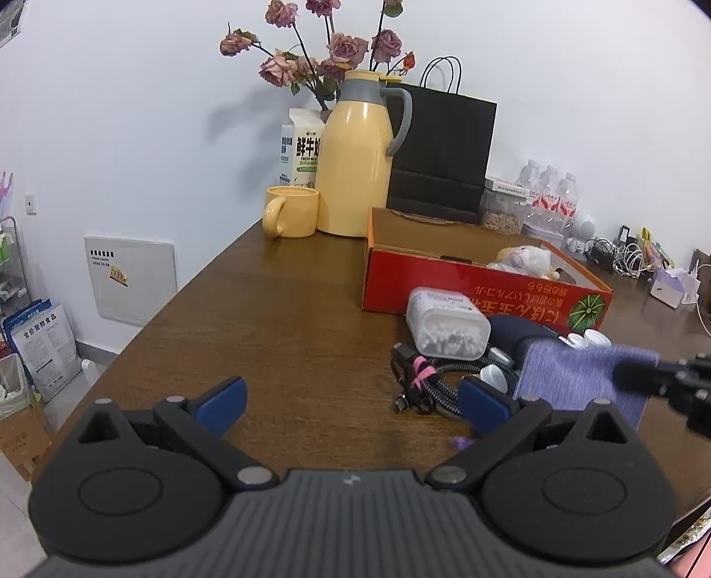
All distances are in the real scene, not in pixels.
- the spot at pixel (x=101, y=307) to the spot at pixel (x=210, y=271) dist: 0.984 m
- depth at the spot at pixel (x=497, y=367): 0.253 m
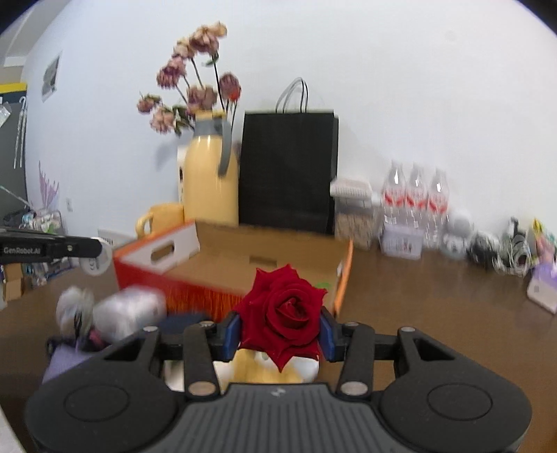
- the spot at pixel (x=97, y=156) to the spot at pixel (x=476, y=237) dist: 1.617 m
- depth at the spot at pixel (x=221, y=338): 0.099 m
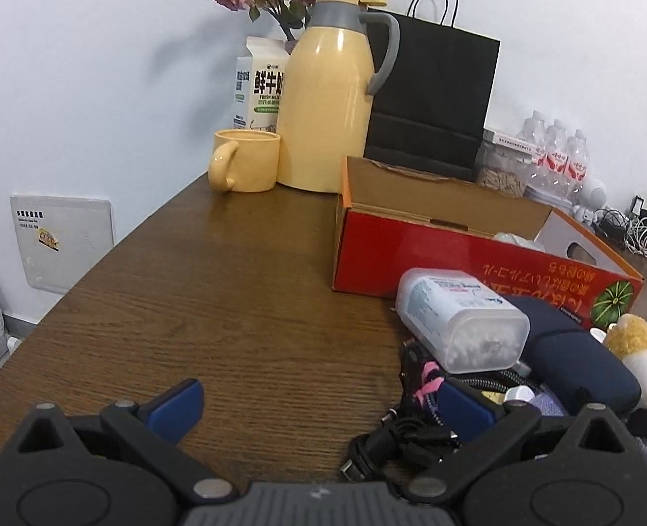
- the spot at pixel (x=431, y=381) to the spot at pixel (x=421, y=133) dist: 0.543 m
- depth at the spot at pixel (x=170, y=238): 0.346 m
